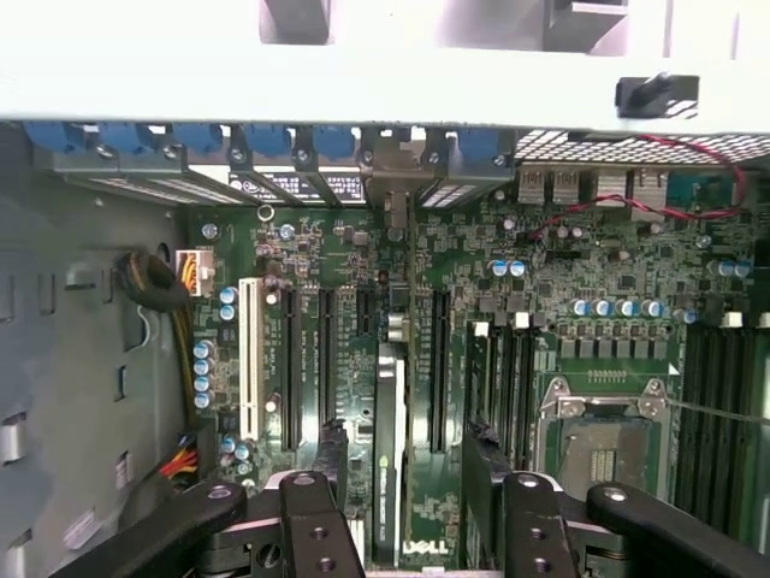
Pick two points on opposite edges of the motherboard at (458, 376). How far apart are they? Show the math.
True size ≈ 29.2 cm
Edge pixels: (196, 387), (722, 366)
Apparent size = √((722 - 196)² + (387 - 366)²) = 526 px
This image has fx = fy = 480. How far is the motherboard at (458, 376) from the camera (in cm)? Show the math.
Distance = focal length × true size / apparent size = 480 × 29.2 / 526 = 26.6 cm
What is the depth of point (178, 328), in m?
0.25
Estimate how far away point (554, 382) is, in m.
0.27
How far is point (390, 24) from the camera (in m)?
0.26
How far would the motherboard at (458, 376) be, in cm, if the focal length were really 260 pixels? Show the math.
Distance = focal length × true size / apparent size = 260 × 29.2 / 526 = 14.4 cm
